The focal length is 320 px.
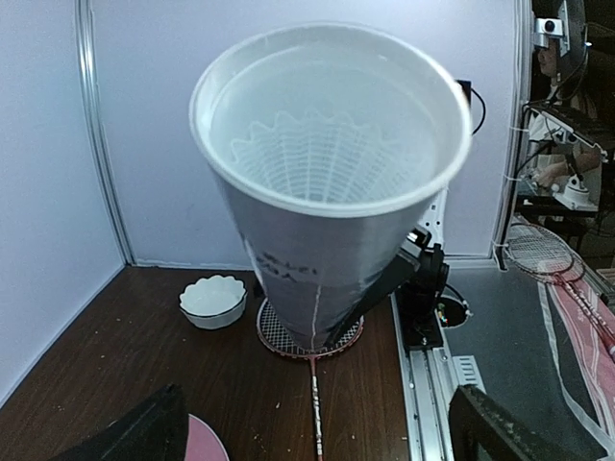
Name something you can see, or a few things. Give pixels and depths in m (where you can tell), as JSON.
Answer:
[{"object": "white scalloped bowl", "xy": [213, 300], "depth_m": 0.633}, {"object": "tube", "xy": [327, 192]}]

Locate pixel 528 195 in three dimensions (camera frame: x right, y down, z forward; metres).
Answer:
(0.850, -0.181, 1.100)

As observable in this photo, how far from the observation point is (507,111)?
594mm

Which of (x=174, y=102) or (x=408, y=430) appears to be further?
(x=174, y=102)

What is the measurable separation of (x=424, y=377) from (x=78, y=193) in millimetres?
855

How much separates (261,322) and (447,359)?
13.34 inches

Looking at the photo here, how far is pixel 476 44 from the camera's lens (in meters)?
0.541

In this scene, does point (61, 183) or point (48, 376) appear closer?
point (48, 376)

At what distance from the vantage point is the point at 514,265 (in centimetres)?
70.0

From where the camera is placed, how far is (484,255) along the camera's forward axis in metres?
0.746

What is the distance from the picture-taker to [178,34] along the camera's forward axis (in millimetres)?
588

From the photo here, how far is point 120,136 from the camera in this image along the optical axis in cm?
70.9

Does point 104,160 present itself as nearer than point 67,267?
No

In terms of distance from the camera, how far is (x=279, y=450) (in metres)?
0.359

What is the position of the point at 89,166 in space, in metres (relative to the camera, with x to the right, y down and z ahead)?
(-0.592, -0.194, 0.692)

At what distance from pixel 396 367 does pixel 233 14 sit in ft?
2.483

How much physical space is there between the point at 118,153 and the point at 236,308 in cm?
53.9

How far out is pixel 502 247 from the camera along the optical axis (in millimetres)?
716
